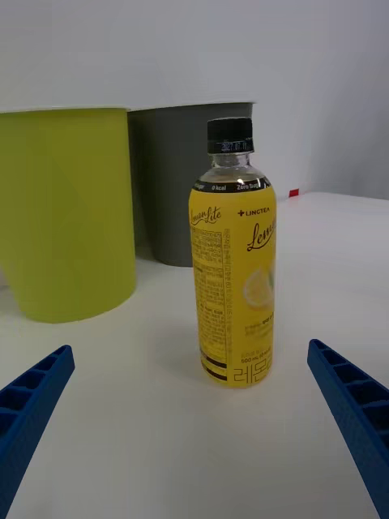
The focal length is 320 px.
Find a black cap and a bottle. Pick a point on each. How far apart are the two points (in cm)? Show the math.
Black cap: pixel (226, 134), depth ≈ 20.1 cm
Bottle: pixel (232, 215), depth ≈ 20.5 cm
Offset in the image plane ≈ 5.1 cm
Depth offset = 20.5 − 20.1 = 0.4 cm
Distance = √(offset in the image plane² + depth offset²) = √(5.1² + 0.4²) = 5.1 cm
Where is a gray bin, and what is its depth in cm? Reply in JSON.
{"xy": [166, 156], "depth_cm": 42.2}
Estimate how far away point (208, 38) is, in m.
0.568
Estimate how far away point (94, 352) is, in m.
0.322
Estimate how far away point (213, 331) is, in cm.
24.8
